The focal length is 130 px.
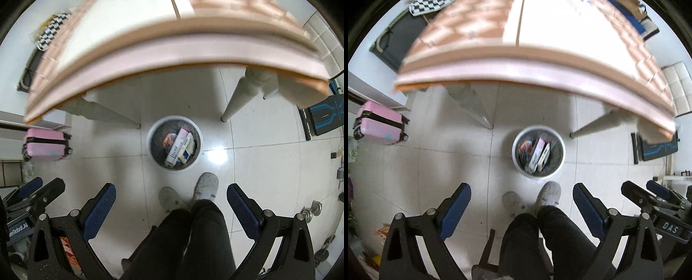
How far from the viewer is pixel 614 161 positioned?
2.714 feet

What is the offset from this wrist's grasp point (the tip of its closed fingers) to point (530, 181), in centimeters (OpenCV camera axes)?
(5.8, 17.9, 66.3)

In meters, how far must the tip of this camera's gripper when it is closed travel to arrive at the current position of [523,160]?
0.550

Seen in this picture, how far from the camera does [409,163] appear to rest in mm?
783

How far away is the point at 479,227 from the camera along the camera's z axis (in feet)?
2.431

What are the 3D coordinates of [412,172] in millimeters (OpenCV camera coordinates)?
(-879, 206, 773)

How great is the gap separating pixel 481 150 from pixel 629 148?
1189mm

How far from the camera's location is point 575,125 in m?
0.850

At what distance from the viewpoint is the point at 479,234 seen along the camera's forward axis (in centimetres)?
73.5

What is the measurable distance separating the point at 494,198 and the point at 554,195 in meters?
0.369

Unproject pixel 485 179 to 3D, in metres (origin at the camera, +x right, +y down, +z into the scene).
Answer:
(-0.221, 0.204, 0.784)

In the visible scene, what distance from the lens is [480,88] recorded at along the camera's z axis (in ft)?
2.840

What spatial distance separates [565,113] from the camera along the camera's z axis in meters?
0.858

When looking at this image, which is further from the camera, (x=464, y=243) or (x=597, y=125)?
(x=464, y=243)

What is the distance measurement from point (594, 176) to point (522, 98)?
74.7 cm

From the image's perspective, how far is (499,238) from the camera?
2.443ft

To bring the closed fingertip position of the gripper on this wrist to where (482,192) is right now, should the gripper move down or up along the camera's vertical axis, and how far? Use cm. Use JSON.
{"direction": "down", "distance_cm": 25.8}

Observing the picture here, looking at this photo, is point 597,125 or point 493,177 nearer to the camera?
point 597,125

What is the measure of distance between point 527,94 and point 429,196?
1.032 meters

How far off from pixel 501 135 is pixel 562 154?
40.5 centimetres

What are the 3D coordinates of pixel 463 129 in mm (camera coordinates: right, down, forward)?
(-390, -116, 821)

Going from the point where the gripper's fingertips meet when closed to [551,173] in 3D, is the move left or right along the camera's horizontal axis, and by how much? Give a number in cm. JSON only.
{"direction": "right", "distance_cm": 14.0}

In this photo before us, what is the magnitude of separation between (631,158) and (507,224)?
3.722ft

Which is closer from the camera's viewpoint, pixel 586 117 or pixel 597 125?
pixel 597 125

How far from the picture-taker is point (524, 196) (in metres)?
0.782
